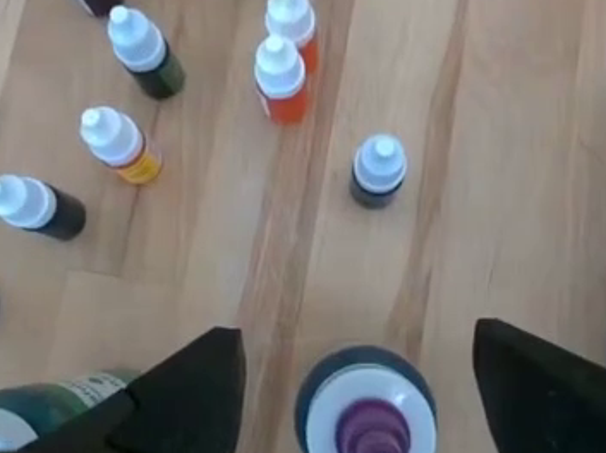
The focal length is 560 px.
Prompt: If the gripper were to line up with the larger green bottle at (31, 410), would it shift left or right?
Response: Left.

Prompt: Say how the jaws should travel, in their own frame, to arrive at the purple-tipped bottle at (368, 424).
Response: 0.4 cm right, then 3.3 cm down, then 1.6 cm forward.

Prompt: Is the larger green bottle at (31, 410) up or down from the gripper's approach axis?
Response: Down.

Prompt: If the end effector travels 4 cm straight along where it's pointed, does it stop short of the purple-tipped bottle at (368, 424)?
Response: No.

